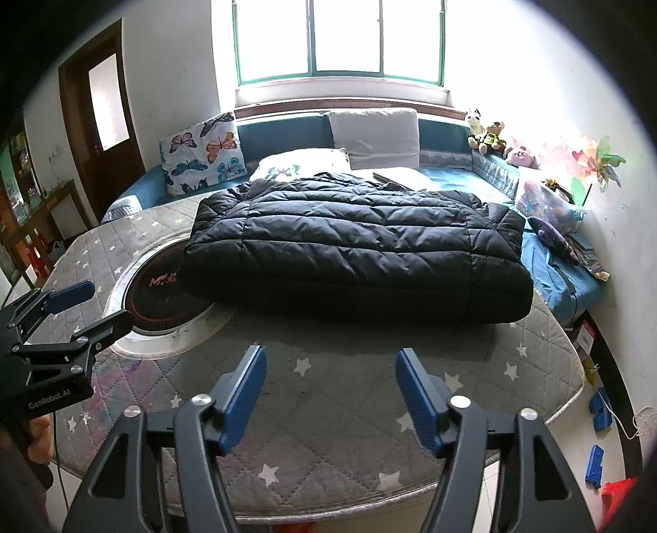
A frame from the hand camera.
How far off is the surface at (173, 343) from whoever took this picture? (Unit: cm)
25.7
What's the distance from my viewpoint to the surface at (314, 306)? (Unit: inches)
9.9
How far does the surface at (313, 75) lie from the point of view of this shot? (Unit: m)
1.533
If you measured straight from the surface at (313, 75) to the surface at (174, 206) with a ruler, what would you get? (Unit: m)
1.820
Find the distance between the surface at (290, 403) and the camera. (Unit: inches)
8.3
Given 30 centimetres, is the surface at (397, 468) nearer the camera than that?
Yes
